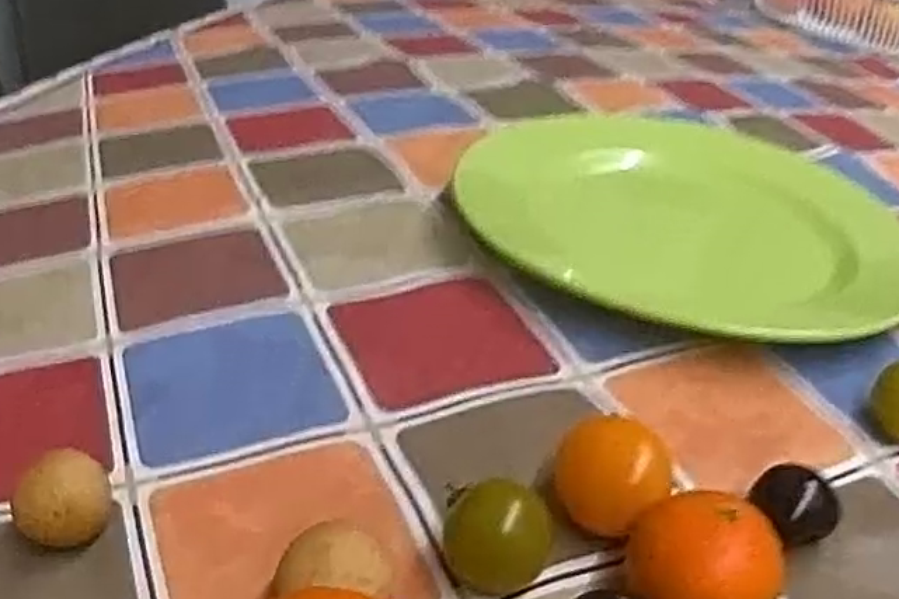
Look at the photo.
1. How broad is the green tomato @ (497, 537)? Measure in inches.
Approximately 1 in.
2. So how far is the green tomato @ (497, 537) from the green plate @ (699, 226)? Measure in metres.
Approximately 0.24 m.
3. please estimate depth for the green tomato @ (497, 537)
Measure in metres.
Approximately 0.21 m.
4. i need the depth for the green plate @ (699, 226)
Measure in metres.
Approximately 0.38 m.
